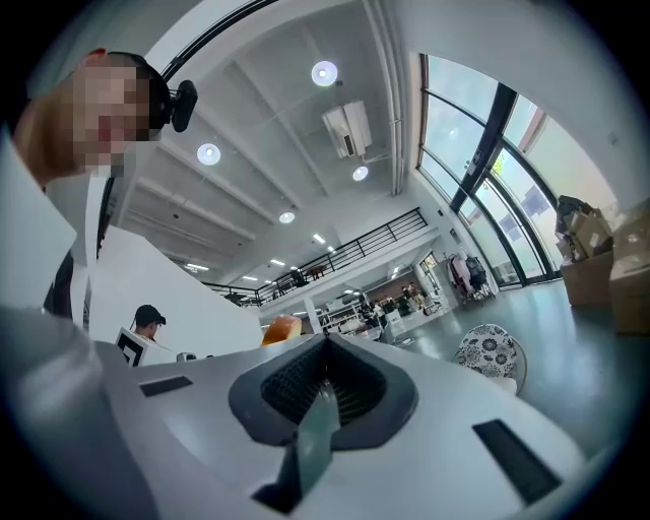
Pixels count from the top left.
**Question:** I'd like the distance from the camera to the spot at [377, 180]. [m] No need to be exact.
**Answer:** 5.8 m

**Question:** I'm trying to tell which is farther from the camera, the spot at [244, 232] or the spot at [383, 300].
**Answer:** the spot at [383, 300]

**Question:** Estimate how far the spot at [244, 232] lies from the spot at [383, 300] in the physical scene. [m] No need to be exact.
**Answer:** 7.4 m

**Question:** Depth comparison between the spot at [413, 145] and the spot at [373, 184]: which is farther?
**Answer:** the spot at [373, 184]

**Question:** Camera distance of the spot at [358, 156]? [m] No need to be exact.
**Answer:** 4.7 m

